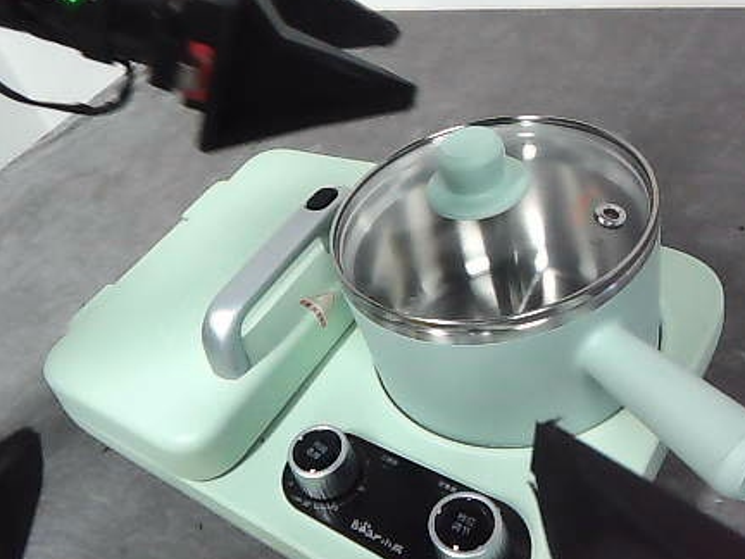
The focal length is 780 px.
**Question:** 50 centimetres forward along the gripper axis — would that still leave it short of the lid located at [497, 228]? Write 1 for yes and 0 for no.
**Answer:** 0

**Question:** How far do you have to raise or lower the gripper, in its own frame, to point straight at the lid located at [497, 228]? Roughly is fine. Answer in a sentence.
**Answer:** Move 4 centimetres down.

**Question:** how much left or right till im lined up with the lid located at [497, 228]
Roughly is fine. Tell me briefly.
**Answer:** Estimate: 10 centimetres right.

